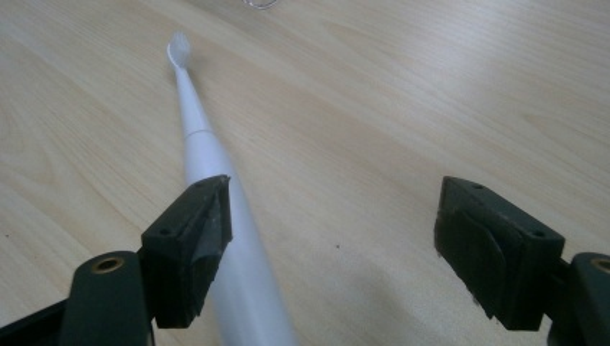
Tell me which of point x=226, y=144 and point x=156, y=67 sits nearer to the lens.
Point x=226, y=144.

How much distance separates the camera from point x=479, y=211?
7.5 cm.

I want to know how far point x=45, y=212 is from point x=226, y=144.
9.2 cm.

